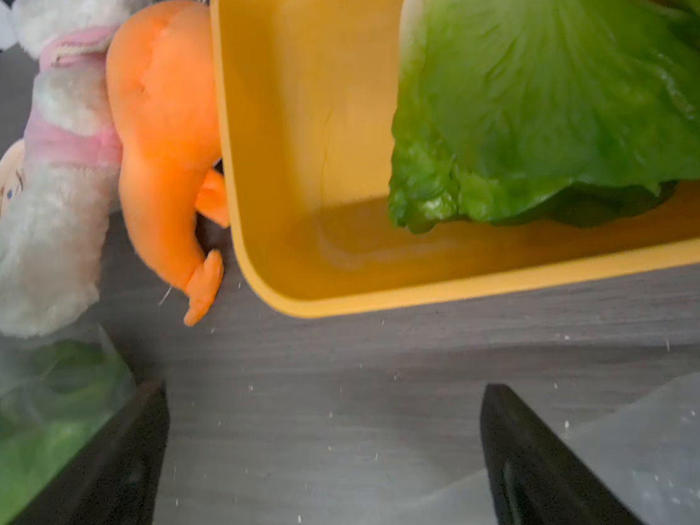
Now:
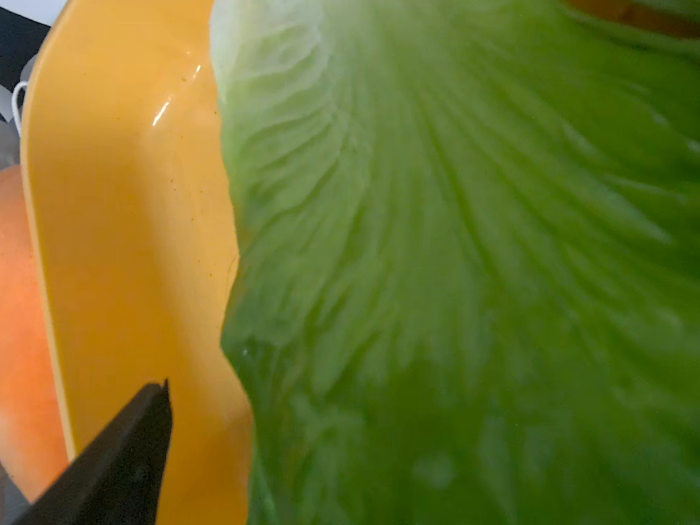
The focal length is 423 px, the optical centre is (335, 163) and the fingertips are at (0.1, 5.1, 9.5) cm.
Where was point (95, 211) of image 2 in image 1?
[247, 46]
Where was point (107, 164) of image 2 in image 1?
[256, 18]
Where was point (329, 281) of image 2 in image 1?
[495, 65]
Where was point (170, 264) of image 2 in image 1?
[283, 102]
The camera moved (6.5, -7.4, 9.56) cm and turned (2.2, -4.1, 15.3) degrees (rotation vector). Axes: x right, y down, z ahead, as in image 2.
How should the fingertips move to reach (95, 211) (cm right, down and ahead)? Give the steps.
In image 1: (247, 46)
Lens distortion: small
Without the rotation = (247, 46) rotated by (-2.2, 4.1, -15.3) degrees = (254, 87)
Parallax in x = 254 - 95 = 159 px
Pixels from centre = 254 - 335 = -81 px
Depth = (focal length × move right - pixels from centre × move ahead) / parallax = (423 × 6.5 - (-81) × 9.56) / 159 = (2749.5 - (-774.36)) / 159 = 3523.86 / 159 = 22.2 cm
Right of the camera ≈ -12.6 cm
Down from the camera ≈ 2.3 cm
From the fingertips = (right, down, depth) - fingertips = (-12.6, 2.3, 22.2) - (0.1, 5.1, 9.5) = (-12.7, -2.8, 12.7) cm
Between the fingers? no
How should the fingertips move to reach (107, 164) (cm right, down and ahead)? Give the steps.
In image 1: (256, 18)
Lens distortion: small
Without the rotation = (256, 18) rotated by (-2.2, 4.1, -15.3) degrees = (255, 59)
Parallax in x = 255 - 107 = 148 px
Pixels from centre = 255 - 335 = -80 px
Depth = (focal length × move right - pixels from centre × move ahead) / parallax = (423 × 6.5 - (-80) × 9.56) / 148 = (2749.5 - (-764.8)) / 148 = 3514.3 / 148 = 23.7 cm
Right of the camera = (x - centre x) × depth / focal length = (107 - 335) × 23.7 / 423 = -12.8 cm
Down from the camera = (y - centre y) × depth / focal length = (164 - 163) × 23.7 / 423 = 0.1 cm
From the fingertips = (right, down, depth) - fingertips = (-12.8, 0.1, 23.7) - (0.1, 5.1, 9.5) = (-12.9, -5.0, 14.2) cm
Between the fingers? no
